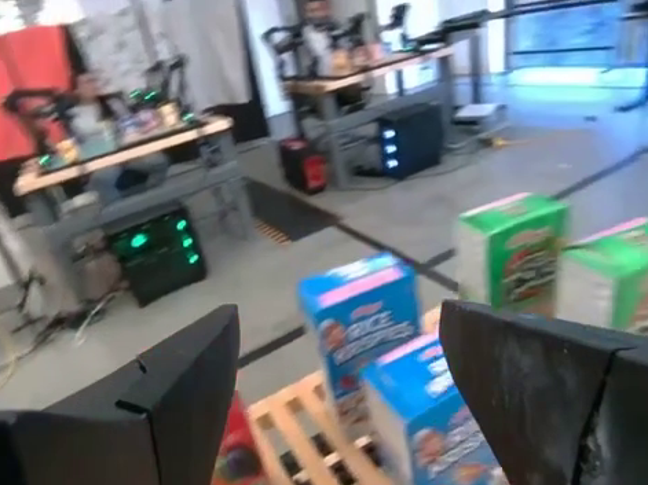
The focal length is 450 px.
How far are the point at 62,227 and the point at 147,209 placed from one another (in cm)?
41.8

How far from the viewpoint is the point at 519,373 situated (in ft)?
0.248

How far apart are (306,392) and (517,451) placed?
311mm

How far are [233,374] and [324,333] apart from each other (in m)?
0.188

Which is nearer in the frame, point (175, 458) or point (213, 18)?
point (175, 458)

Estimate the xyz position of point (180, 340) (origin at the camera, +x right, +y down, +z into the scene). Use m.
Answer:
(-0.027, 0.018, 0.081)

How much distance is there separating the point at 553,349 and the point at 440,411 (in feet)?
0.489

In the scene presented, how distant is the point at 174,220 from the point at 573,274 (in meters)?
2.180

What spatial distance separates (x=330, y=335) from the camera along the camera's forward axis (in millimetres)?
282

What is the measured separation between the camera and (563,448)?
2.60 inches

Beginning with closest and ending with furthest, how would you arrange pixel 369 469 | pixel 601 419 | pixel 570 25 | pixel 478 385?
pixel 601 419, pixel 478 385, pixel 369 469, pixel 570 25

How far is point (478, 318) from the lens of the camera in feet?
0.292

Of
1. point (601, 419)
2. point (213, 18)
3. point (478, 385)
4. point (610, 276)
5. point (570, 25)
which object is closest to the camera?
point (601, 419)

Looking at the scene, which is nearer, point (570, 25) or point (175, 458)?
point (175, 458)

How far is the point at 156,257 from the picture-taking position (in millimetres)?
2265

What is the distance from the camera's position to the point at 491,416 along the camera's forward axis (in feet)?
0.280

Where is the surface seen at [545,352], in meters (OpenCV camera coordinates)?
(0.035, 0.017, 0.071)

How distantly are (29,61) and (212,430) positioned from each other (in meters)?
2.546

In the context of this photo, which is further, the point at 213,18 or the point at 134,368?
the point at 213,18

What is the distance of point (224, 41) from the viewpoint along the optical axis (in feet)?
9.231

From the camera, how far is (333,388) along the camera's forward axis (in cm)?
29.9

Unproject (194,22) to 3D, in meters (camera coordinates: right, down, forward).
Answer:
(-0.813, -1.379, 2.740)

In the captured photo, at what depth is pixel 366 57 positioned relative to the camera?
9.133ft
